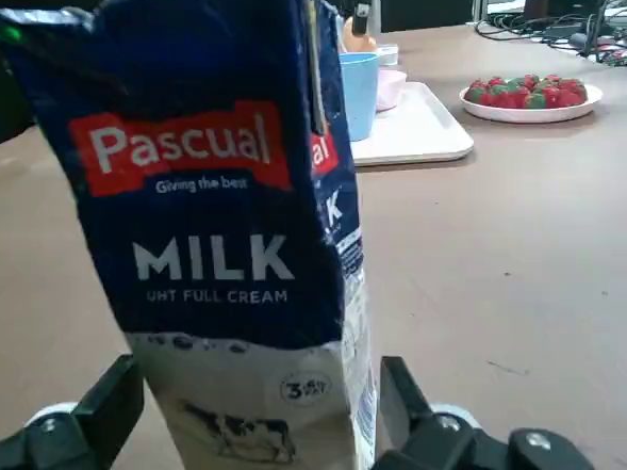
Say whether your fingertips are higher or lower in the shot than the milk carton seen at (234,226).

lower

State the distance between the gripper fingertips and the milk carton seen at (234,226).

0.08 meters

